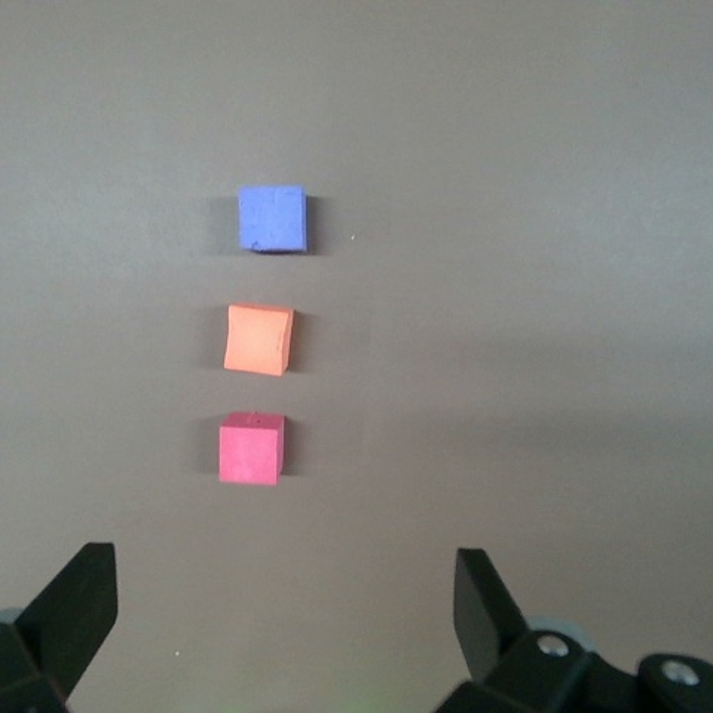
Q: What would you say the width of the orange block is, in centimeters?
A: 6.1cm.
